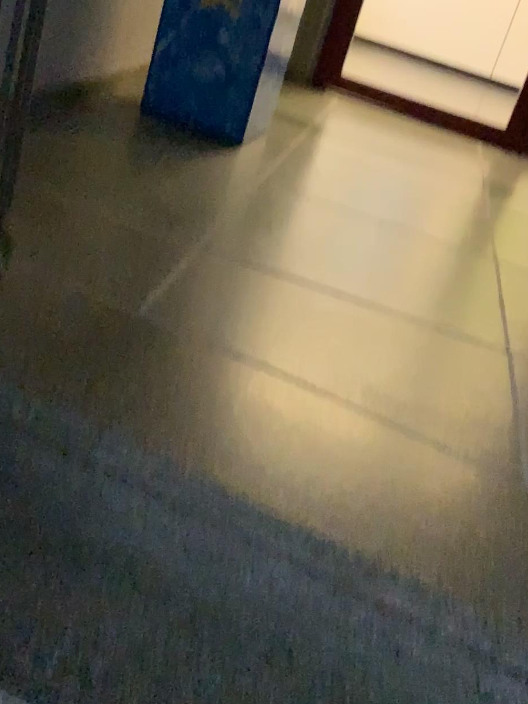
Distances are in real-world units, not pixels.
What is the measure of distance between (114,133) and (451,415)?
1489 millimetres

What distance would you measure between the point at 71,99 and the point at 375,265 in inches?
47.5

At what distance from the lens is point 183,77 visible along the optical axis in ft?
9.54

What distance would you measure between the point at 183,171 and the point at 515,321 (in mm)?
1003

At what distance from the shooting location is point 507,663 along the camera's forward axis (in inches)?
46.7

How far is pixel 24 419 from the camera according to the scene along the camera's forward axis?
1364 millimetres

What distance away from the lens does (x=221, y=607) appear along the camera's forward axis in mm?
1284

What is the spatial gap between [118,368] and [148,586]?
14.0 inches

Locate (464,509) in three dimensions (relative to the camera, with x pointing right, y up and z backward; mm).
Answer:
(302, -237, -1381)

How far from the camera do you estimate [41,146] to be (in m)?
2.36

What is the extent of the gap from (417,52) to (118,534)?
3582 mm

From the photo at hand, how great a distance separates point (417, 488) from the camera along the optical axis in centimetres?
140

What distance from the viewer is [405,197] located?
2957 mm

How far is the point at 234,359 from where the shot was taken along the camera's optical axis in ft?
5.26

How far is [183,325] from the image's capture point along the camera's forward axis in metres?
1.67

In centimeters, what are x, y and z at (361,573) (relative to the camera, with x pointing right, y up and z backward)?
(13, -29, -122)

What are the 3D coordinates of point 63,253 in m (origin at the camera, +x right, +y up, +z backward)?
(-0.40, 0.20, -1.82)

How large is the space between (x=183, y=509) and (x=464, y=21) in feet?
11.9
